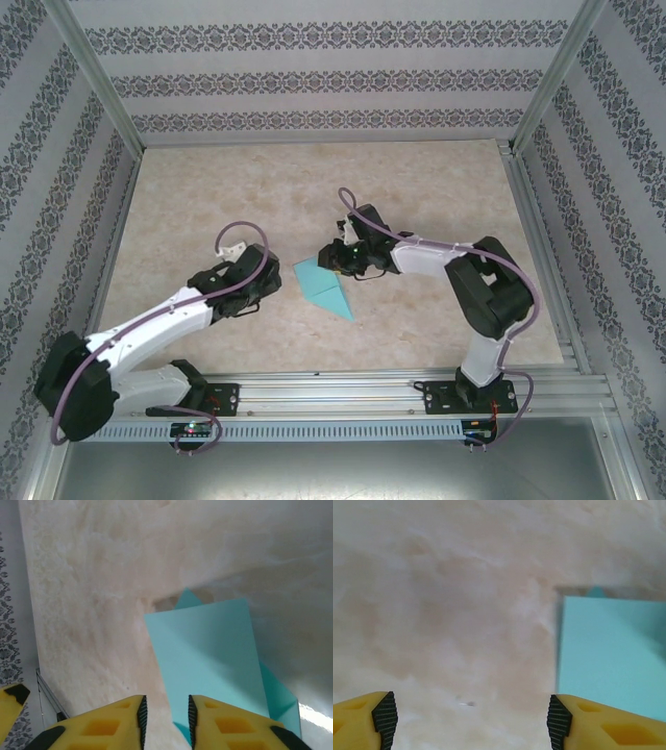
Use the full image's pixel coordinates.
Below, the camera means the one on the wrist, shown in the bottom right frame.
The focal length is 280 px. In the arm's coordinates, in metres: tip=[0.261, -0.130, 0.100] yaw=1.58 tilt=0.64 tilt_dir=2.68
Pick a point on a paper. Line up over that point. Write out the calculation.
Paper: pixel (618, 660)
Spot straight below the gripper: (428, 672)
Error right in the image ~ 0.154 m
Error up in the image ~ 0.005 m
Image right, in the arm's axes = (cos(yaw), sin(yaw)) = (cos(1.58), sin(1.58)) = (-0.009, 1.000)
Image up, in the arm's axes = (-sin(yaw), cos(yaw)) = (-1.000, -0.009)
Move = error right * image right + error up * image up = 0.154 * (-0.009, 1.000) + 0.005 * (-1.000, -0.009) = (-0.006, 0.154) m
New position = tip + move = (0.261, -0.130) + (-0.006, 0.154) = (0.255, 0.024) m
Distance to move = sqrt((-0.006)**2 + 0.154**2) = 0.154 m
Lined up to begin with (within 0.02 m)? 0.154 >= 0.02, so no
